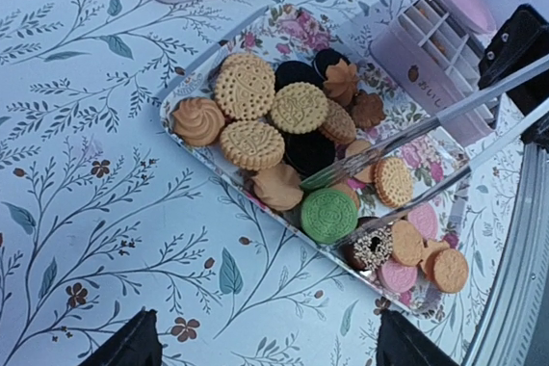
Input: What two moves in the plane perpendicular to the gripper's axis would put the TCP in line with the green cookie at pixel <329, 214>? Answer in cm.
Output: You'd move 4.6 centimetres to the right and 5.0 centimetres down.
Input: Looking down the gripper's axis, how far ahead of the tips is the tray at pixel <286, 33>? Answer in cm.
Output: 29.2 centimetres along the approach axis.
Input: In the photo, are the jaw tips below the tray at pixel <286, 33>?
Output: Yes.
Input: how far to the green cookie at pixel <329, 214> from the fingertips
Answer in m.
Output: It's 0.154 metres.
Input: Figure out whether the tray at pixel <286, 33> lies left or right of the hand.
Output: Right, as far as I can tell.
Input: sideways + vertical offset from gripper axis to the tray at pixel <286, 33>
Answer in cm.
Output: Aligning the claw with the tray at pixel <286, 33> in the gripper's own frame takes 1.8 centimetres to the right and 7.1 centimetres up.
